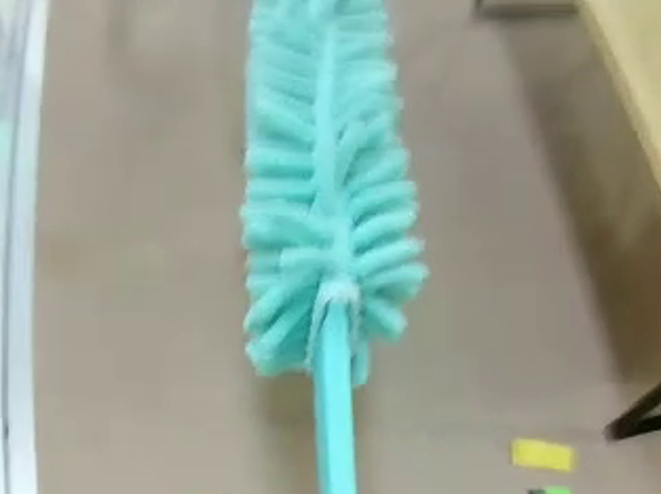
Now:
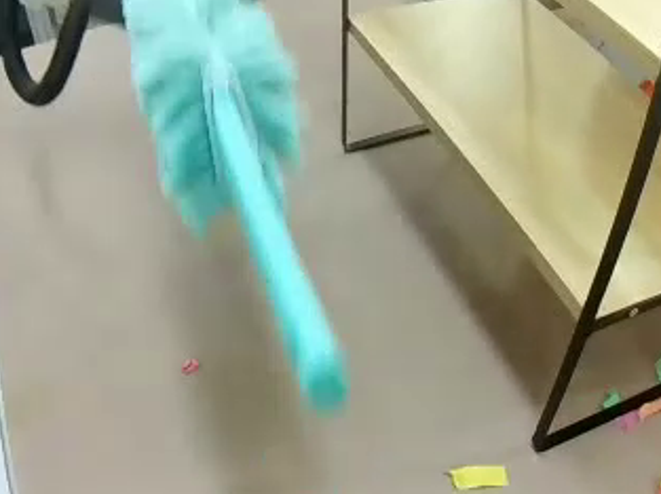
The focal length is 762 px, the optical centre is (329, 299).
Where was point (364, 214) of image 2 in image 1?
[482, 101]
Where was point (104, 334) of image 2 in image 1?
[159, 190]
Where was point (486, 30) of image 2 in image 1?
out of view
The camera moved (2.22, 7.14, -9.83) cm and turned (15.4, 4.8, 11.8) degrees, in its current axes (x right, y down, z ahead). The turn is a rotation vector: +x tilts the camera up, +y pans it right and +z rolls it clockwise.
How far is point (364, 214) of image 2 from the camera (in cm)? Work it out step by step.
Match in image 1: (482, 101)
Lens distortion: too large to triangulate
Depth ≈ 75.2 cm
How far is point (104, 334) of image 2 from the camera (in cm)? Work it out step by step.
Match in image 1: (159, 190)
Lens distortion: too large to triangulate
Depth ≈ 66.0 cm
